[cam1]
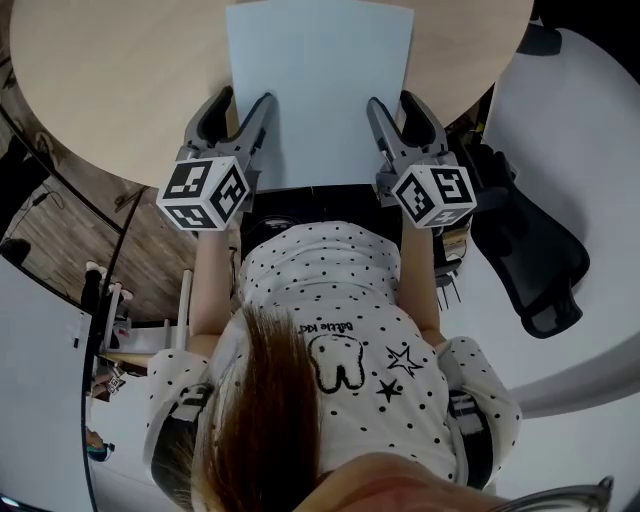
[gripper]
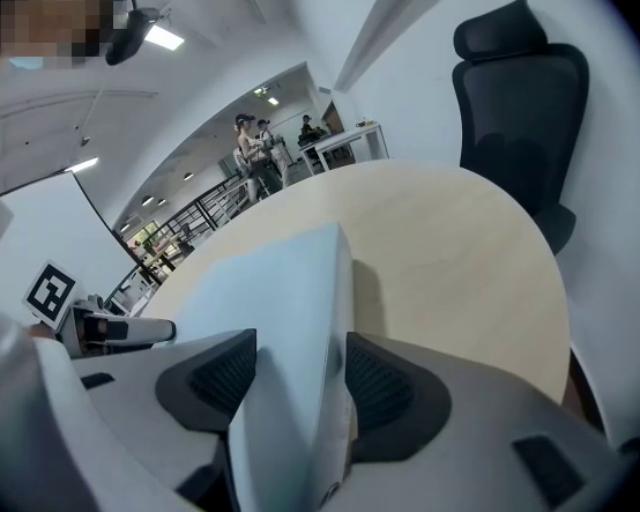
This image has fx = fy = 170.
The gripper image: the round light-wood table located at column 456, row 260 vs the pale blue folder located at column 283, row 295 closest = The pale blue folder
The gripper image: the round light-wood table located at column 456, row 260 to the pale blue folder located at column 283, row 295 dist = 19.1 cm
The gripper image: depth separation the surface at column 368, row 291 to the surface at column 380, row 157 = 187.0 cm
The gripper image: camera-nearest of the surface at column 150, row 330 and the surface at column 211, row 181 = The surface at column 150, row 330
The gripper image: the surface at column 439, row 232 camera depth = 21.4 cm
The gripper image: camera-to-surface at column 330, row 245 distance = 14.1 cm
